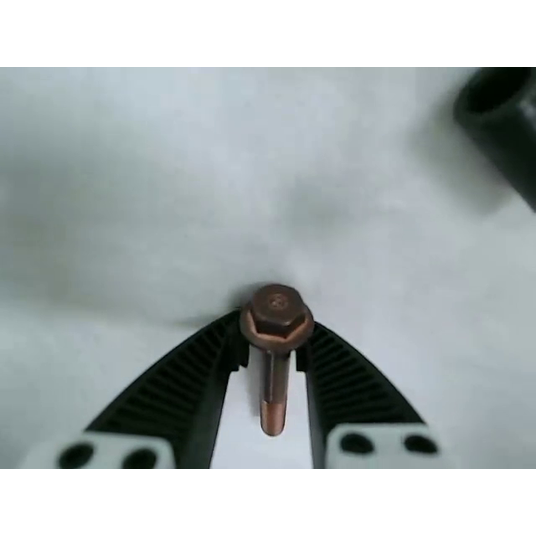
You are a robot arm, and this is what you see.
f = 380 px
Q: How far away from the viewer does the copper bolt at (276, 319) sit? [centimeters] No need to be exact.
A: 11 centimetres
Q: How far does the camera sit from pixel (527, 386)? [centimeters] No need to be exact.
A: 16 centimetres
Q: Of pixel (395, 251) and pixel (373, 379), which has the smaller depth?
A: pixel (373, 379)
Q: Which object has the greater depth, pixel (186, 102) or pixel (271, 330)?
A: pixel (271, 330)
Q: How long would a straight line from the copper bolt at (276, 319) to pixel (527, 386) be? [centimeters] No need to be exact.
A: 13 centimetres
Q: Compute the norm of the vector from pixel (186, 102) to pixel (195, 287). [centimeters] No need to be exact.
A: 6 centimetres
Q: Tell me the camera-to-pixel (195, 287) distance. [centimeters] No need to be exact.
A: 13 centimetres
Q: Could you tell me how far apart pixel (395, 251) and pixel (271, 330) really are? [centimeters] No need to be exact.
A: 5 centimetres
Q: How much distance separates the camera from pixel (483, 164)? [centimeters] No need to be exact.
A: 11 centimetres
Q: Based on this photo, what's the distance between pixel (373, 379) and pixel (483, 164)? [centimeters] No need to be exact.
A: 7 centimetres
